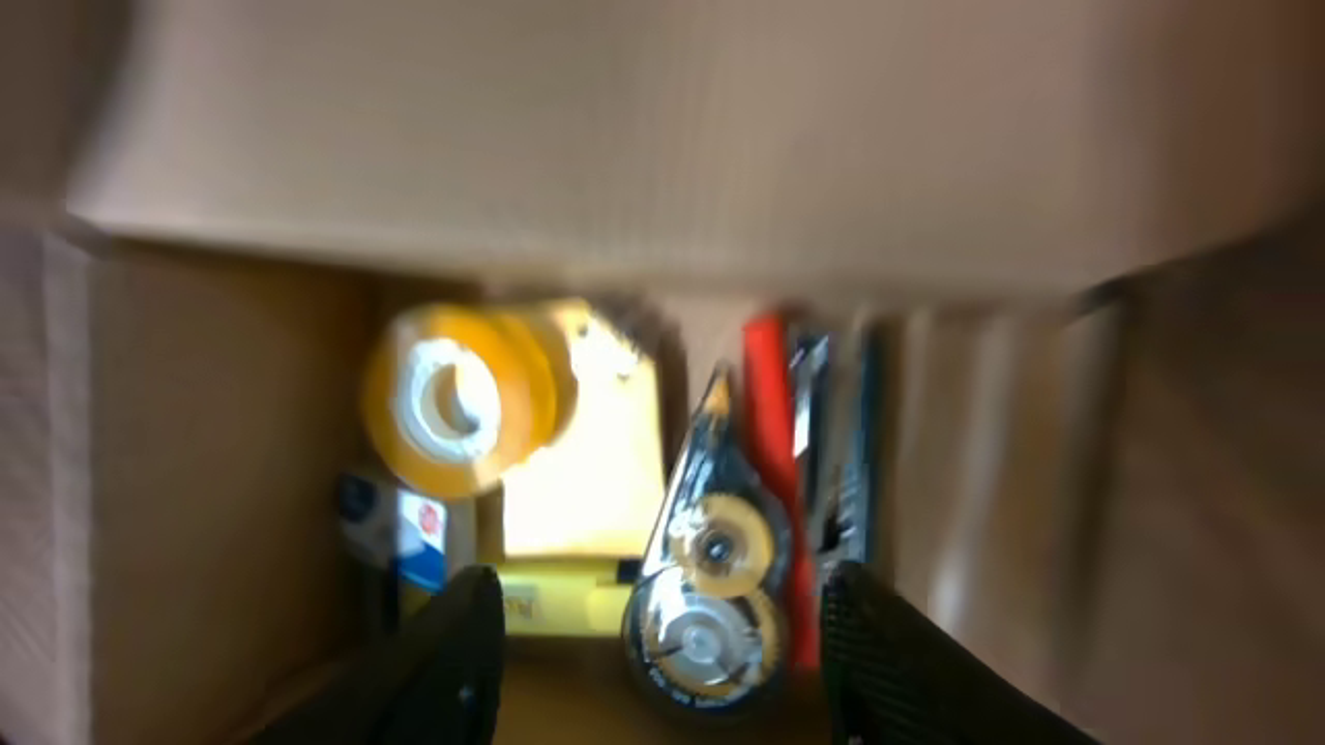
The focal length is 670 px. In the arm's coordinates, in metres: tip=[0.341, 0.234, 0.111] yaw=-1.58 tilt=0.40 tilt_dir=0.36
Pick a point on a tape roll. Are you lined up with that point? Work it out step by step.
Tape roll: pixel (458, 385)
Spot straight below the gripper: (709, 475)
Error right in the picture ~ -0.079 m
Error up in the picture ~ 0.023 m
Picture right, in the arm's axes = (cos(yaw), sin(yaw)) = (cos(-1.58), sin(-1.58)) = (-0.009, -1.000)
Picture up, in the arm's axes = (-sin(yaw), cos(yaw)) = (1.000, -0.009)
Move = error right * picture right + error up * picture up = -0.079 * (-0.009, -1.000) + 0.023 * (1.000, -0.009) = (0.024, 0.079) m
New position = tip + move = (0.341, 0.234) + (0.024, 0.079) = (0.365, 0.313) m
Distance to move = sqrt(0.024**2 + 0.079**2) = 0.083 m
Lined up (within 0.02 m)? 0.083 >= 0.02, so no
